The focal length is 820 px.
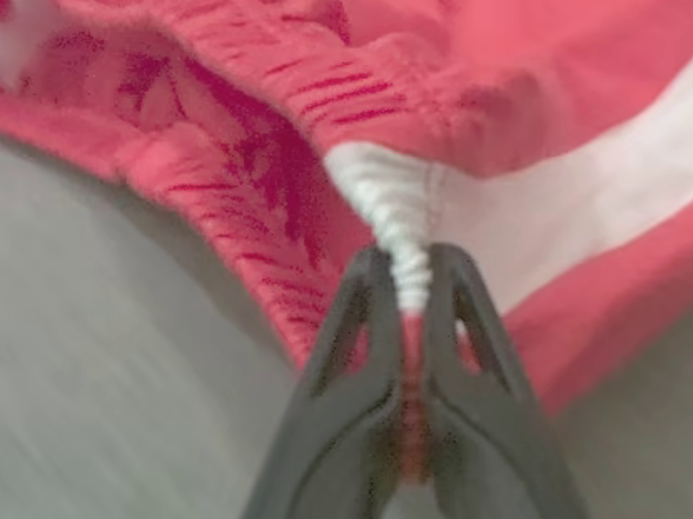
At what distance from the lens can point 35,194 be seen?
22.6cm

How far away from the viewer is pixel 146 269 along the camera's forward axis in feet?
0.654

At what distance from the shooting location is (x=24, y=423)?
0.163 m

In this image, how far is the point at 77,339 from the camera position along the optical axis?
0.593 ft

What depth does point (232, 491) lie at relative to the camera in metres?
0.151

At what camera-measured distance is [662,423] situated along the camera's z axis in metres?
0.166

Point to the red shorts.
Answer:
(608, 4)

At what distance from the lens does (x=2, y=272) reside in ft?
0.652

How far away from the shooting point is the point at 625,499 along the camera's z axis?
152 millimetres
